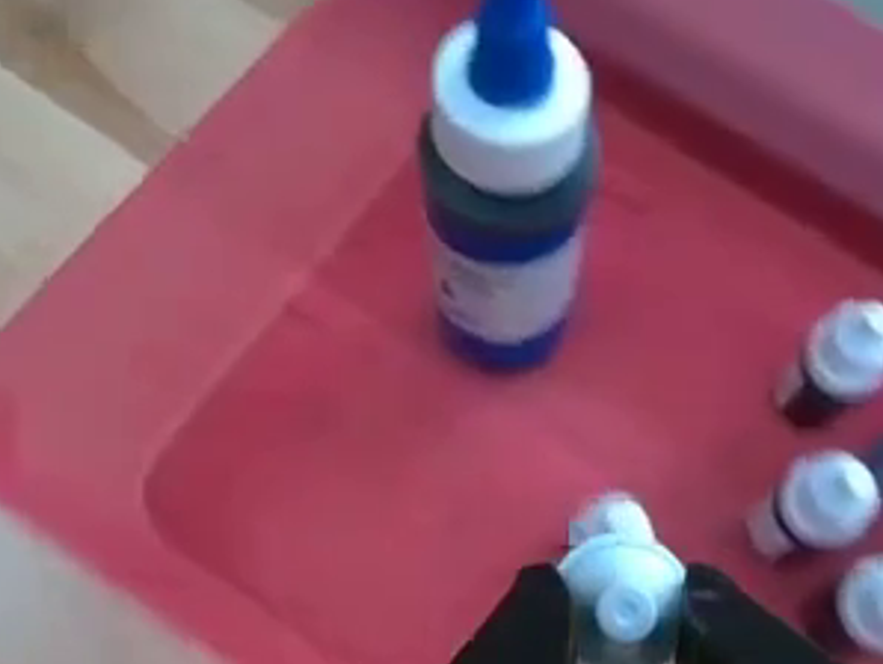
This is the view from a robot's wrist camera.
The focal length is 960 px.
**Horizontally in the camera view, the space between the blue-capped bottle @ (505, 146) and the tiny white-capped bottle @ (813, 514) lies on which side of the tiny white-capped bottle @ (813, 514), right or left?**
left

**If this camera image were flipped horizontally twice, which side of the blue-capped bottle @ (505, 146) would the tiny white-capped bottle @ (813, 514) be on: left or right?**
right

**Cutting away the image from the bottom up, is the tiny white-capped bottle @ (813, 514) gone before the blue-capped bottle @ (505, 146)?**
yes

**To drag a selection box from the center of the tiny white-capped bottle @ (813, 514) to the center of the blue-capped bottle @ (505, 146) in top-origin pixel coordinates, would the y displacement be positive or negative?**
negative

